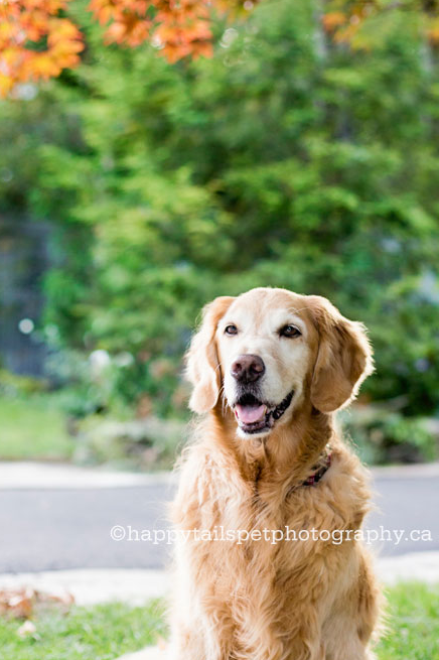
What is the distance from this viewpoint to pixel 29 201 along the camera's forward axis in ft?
46.4

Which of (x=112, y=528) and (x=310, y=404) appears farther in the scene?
(x=112, y=528)

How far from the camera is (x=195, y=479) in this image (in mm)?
2467

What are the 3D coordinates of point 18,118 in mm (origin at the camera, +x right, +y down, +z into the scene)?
(-3409, -3576, 13916)

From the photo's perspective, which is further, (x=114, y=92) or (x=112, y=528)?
(x=114, y=92)

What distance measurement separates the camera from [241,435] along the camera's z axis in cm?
237

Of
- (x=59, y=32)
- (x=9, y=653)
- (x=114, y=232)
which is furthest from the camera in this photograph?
(x=114, y=232)

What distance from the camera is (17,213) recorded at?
14777mm

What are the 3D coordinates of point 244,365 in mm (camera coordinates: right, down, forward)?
(73, 105, 2355)

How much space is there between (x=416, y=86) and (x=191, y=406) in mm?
9110

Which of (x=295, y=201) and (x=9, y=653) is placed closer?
(x=9, y=653)

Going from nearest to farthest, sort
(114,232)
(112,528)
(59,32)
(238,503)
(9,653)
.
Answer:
(238,503) → (9,653) → (59,32) → (112,528) → (114,232)

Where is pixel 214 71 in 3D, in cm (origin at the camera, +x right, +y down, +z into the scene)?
(-5, -309, 981)

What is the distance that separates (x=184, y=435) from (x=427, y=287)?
28.7 ft

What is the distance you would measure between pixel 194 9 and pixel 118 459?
17.0ft

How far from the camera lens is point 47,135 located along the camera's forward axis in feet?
45.4

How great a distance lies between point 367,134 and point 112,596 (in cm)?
788

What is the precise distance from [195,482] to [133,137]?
8465 mm

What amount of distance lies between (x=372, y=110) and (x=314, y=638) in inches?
358

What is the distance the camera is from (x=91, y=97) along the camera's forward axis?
1293 centimetres

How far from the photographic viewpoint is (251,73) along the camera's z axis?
1002 centimetres

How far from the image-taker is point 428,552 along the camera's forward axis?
210 inches

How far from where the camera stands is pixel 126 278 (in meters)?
9.50
